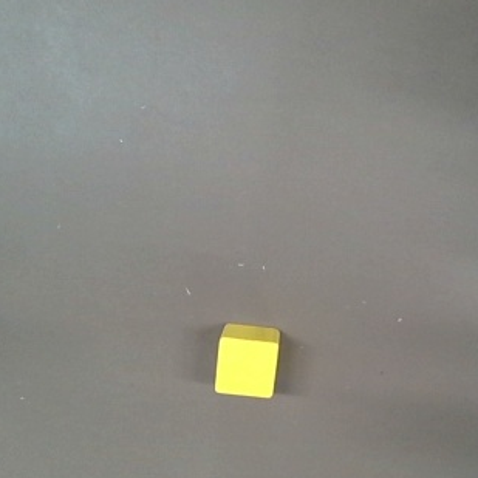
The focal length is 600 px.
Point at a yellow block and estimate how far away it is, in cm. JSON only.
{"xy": [249, 347], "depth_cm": 49.5}
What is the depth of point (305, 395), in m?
0.56
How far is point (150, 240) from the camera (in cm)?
53.5
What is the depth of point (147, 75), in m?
0.51
